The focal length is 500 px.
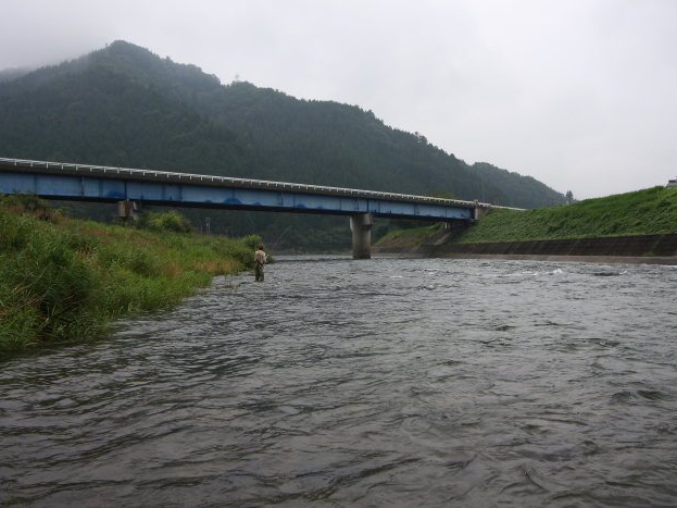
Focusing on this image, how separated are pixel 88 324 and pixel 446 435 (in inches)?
395

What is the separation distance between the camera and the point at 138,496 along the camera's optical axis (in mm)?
4326

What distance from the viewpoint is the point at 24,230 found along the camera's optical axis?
49.2ft

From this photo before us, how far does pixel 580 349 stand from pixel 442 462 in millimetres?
6540

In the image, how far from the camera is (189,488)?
4488 mm

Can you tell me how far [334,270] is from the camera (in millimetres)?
48794

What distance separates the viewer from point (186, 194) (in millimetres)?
67650

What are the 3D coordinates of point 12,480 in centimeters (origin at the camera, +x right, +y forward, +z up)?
(-305, 461, -211)

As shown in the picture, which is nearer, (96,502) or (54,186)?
(96,502)

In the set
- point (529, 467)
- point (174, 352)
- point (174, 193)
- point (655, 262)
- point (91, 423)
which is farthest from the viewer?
point (174, 193)

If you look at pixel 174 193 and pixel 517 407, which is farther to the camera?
pixel 174 193

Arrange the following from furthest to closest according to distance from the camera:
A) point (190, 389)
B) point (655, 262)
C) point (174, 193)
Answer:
point (174, 193) → point (655, 262) → point (190, 389)

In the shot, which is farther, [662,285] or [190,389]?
[662,285]

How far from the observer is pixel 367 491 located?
4468mm

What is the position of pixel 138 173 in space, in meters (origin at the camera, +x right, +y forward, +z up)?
(-26.35, 65.52, 10.58)

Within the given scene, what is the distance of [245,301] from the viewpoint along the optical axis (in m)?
20.2

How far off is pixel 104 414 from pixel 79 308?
7177 millimetres

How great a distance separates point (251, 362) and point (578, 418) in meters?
5.57

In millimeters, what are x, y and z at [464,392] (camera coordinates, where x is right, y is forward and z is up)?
(1848, 7481, -2031)

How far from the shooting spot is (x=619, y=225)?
61.6 m

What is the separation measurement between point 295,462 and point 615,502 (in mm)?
2869

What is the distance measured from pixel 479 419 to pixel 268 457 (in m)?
2.73

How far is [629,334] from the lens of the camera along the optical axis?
11.9m
